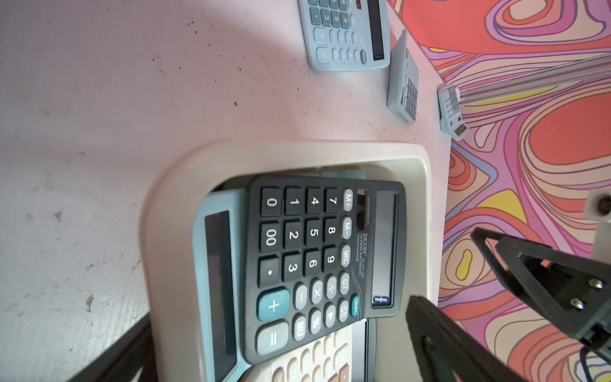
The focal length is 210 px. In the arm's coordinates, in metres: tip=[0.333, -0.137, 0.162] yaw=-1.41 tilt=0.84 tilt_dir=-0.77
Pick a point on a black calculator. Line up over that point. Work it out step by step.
Black calculator: at (327, 228)
Going straight down, the gripper lands at: (258, 277)
Offset right in the image ≈ 0.050 m
Offset up in the image ≈ 0.022 m
Image right, in the arm's axes = (cos(yaw), sin(yaw)) = (cos(-1.41), sin(-1.41)) = (0.160, -0.987)
Image up, in the arm's axes = (-sin(yaw), cos(yaw)) = (0.987, 0.160)
Move = offset right × image right + offset up × image up = 0.050 × (0.160, -0.987) + 0.022 × (0.987, 0.160) = (0.030, -0.046) m
Target = tip + move = (0.333, -0.137) + (0.030, -0.046) = (0.363, -0.183) m
Distance to move = √(0.030² + (-0.046)²) = 0.055 m
Lined up to begin with (within 0.02 m)? 0.055 ≥ 0.02, so no
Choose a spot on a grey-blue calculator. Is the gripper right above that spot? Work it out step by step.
Grey-blue calculator: at (347, 32)
Going straight down, the gripper lands at: (258, 277)
Offset right in the image ≈ 0.180 m
Offset up in the image ≈ 0.253 m
Image right, in the arm's axes = (cos(yaw), sin(yaw)) = (cos(-1.41), sin(-1.41)) = (0.160, -0.987)
Image up, in the arm's axes = (-sin(yaw), cos(yaw)) = (0.987, 0.160)
Move = offset right × image right + offset up × image up = 0.180 × (0.160, -0.987) + 0.253 × (0.987, 0.160) = (0.279, -0.137) m
Target = tip + move = (0.333, -0.137) + (0.279, -0.137) = (0.612, -0.274) m
Distance to move = √(0.279² + (-0.137)²) = 0.311 m
Lined up (within 0.02 m)? 0.311 ≥ 0.02, so no
